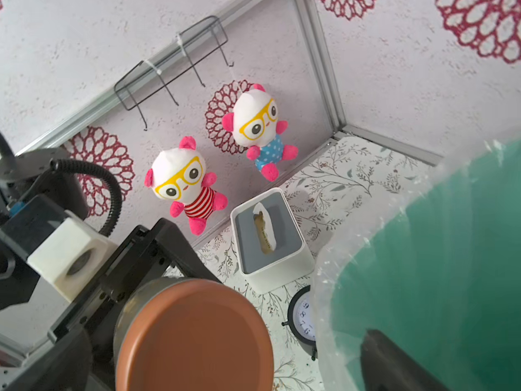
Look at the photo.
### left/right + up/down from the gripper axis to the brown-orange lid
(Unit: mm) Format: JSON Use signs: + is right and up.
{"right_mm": -15, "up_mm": -36}

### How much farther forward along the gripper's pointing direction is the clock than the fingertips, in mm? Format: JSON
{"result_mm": 237}

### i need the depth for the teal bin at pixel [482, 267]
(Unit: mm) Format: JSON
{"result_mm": 217}

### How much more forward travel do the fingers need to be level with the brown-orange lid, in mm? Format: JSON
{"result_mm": 18}

